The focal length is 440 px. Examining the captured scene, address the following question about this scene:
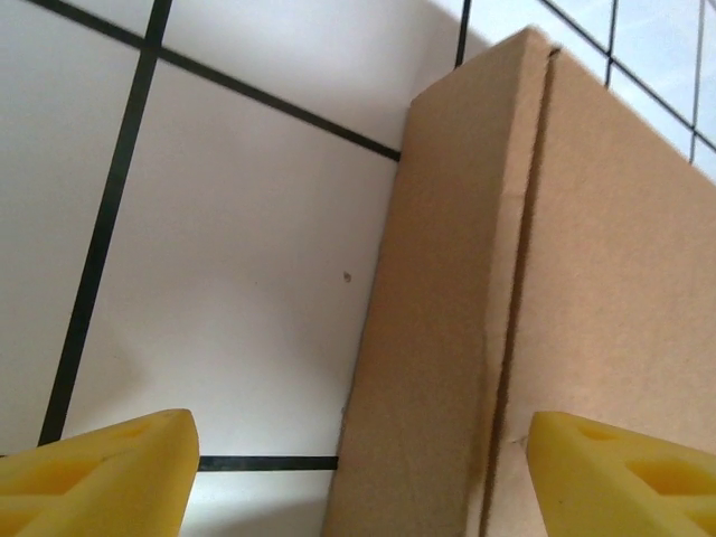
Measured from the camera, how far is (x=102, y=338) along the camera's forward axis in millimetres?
102

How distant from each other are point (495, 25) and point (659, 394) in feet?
0.49

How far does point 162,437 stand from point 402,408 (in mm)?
59

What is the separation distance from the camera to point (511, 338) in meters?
0.10

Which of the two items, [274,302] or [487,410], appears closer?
[487,410]

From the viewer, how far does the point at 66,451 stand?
0.07 meters

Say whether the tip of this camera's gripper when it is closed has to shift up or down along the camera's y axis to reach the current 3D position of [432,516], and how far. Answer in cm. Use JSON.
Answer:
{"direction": "down", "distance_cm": 2.0}

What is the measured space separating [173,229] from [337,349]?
58 mm

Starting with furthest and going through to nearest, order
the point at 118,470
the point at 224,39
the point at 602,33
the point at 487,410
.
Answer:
the point at 602,33, the point at 224,39, the point at 487,410, the point at 118,470

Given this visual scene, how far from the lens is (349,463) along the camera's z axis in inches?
5.06

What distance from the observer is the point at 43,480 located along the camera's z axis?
7.0 cm

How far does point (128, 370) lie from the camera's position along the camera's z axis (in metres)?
0.10

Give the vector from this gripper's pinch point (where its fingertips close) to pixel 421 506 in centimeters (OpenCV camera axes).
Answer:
(1.4, 2.0, 0.7)

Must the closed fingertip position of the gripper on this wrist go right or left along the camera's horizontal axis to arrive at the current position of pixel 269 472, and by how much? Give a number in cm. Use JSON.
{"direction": "left", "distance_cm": 2.6}

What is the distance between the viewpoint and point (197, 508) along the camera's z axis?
0.367 feet

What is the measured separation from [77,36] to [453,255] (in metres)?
0.10

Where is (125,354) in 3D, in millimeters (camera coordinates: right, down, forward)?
(-55, 20, 105)

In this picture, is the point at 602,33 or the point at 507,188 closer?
the point at 507,188

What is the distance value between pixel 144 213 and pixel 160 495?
0.210 ft

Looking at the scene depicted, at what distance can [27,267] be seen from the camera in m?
0.10

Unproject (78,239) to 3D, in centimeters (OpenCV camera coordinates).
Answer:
(-6.3, -0.7, 10.0)

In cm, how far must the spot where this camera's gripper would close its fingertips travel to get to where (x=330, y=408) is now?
4.1

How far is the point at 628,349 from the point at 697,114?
9.47 inches

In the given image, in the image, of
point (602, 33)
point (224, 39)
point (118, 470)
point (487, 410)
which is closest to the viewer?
point (118, 470)

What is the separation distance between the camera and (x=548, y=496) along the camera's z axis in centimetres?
8.5

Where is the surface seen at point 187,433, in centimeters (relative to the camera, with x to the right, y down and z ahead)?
(-3.5, 3.3, 9.1)
